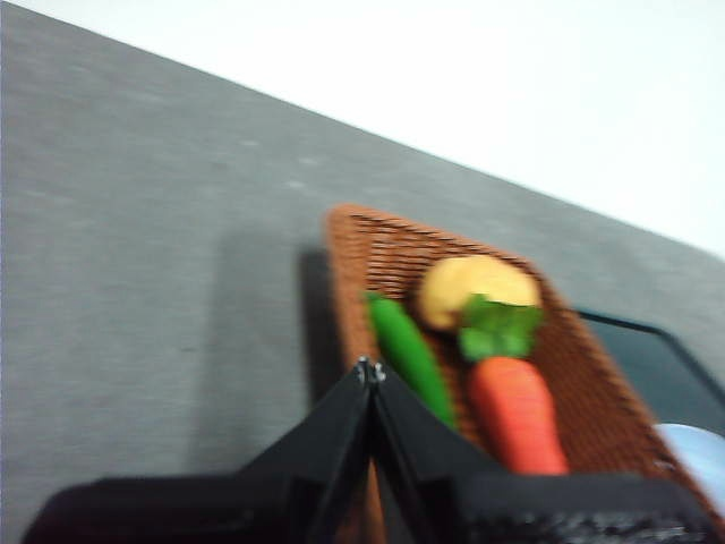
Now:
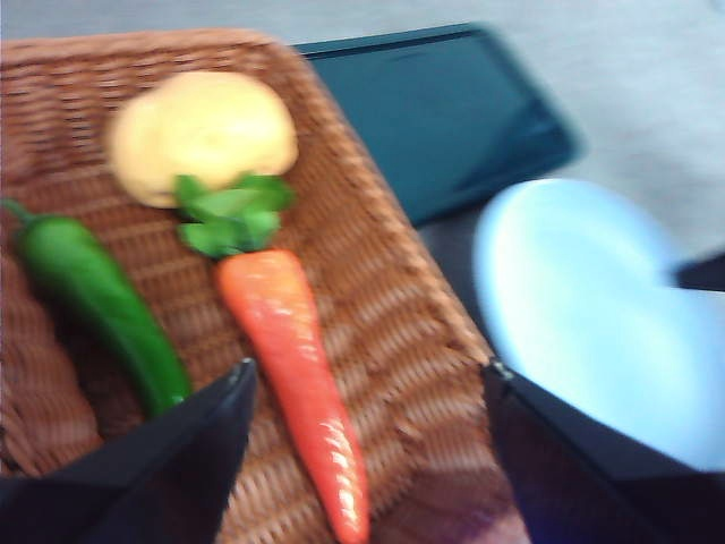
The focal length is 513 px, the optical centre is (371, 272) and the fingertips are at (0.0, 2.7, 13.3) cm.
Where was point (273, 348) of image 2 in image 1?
[514, 422]
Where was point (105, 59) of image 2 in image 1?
[433, 239]
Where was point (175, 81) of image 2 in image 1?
[475, 256]
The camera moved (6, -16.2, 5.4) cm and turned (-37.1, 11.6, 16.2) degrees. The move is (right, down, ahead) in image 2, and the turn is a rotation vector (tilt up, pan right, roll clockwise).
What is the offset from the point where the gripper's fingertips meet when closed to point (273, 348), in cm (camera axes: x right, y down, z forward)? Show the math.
Same point in image 1: (514, 422)
Lens distortion: small
Without the rotation = (514, 422) rotated by (37.1, -11.6, -16.2) degrees = (396, 49)
Disparity in y = 49 − 348 = -299 px
Pixels from centre = 49 − 272 = -223 px
Depth = (focal length × move down − pixels from centre × move ahead) / disparity = (513 × (-16.2) − (-223) × 5.4) / (-299) = (-8310.6 − (-1204.2)) / (-299) = -7106.4 / (-299) = 23.8 cm
Right of the camera = (x − centre x) × depth / focal length = (273 − 371) × 23.8 / 513 = -4.5 cm
Down from the camera = (y − centre y) × depth / focal length = (348 − 272) × 23.8 / 513 = 3.5 cm
Offset = (right, down, depth) − fingertips = (-4.5, 3.5, 23.8) − (0.0, 2.7, 13.3) = (-4.5, 0.8, 10.5) cm
Is that point where the fingertips would close? no
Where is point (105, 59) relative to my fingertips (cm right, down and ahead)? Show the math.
Same point in image 1: (433, 239)
Lens distortion: small
Without the rotation = (433, 239) rotated by (37.1, -11.6, -16.2) degrees = (254, -172)
Disparity in y = -172 − 59 = -231 px
Pixels from centre = -172 − 272 = -444 px
Depth = (focal length × move down − pixels from centre × move ahead) / disparity = (513 × (-16.2) − (-444) × 5.4) / (-231) = (-8310.6 − (-2397.6)) / (-231) = -5913 / (-231) = 25.6 cm
Right of the camera ≈ -13.1 cm
Down from the camera ≈ -10.6 cm
Offset = (right, down, depth) − fingertips = (-13.1, -10.6, 25.6) − (0.0, 2.7, 13.3) = (-13.1, -13.3, 12.3) cm
Is that point where the fingertips would close? no
